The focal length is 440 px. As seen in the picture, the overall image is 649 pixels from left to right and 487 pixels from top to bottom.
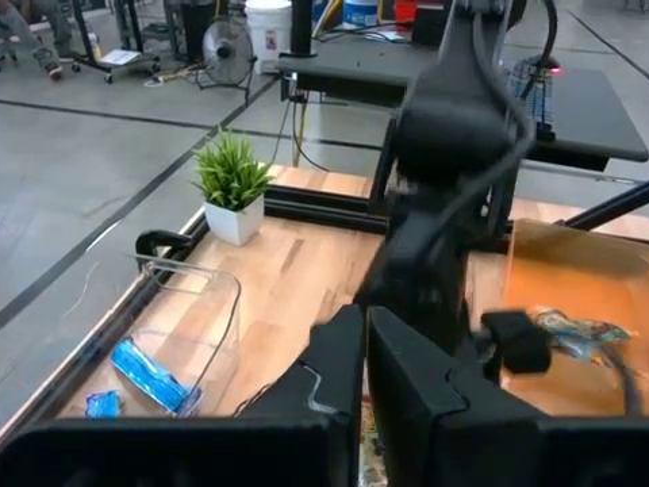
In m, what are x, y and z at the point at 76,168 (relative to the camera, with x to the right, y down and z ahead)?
(-1.527, -0.461, 2.680)

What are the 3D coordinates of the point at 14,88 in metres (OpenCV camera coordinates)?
(-2.655, -1.324, 3.715)

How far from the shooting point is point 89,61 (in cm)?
379.1

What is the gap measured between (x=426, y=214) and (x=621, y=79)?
413.1 centimetres

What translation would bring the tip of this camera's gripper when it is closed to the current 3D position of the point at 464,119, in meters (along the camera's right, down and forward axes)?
(0.071, -0.092, 0.145)

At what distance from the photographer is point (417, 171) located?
0.27 m

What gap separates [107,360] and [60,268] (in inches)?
68.62

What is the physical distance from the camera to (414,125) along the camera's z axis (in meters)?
0.26

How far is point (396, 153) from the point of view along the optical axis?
271 millimetres

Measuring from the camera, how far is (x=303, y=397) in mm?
62

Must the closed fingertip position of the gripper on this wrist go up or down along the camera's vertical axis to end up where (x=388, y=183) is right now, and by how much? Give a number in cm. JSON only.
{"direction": "up", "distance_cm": 5.8}

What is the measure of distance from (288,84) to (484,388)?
3.871ft

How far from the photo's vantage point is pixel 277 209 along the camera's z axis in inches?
28.70

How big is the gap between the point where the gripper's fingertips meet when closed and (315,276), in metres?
0.51

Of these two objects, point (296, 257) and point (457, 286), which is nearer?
point (457, 286)

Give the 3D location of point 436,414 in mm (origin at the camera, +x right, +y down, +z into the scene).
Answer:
(15, 23, 58)

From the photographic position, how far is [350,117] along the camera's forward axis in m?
3.29

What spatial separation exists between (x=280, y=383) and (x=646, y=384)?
19.77 inches

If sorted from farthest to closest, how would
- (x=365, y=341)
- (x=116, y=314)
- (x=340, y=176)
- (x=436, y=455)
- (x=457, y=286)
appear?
(x=340, y=176) > (x=116, y=314) > (x=457, y=286) > (x=365, y=341) > (x=436, y=455)

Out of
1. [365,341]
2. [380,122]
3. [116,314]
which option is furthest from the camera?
[380,122]

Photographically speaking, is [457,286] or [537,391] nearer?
[457,286]

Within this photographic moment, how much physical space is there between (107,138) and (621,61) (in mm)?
4194

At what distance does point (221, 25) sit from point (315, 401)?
12.706ft

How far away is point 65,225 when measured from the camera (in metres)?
2.21

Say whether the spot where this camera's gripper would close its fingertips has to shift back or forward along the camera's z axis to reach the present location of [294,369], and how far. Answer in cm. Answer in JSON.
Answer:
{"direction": "back", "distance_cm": 3.7}

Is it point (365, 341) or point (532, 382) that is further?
point (532, 382)

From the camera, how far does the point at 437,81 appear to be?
27.2cm
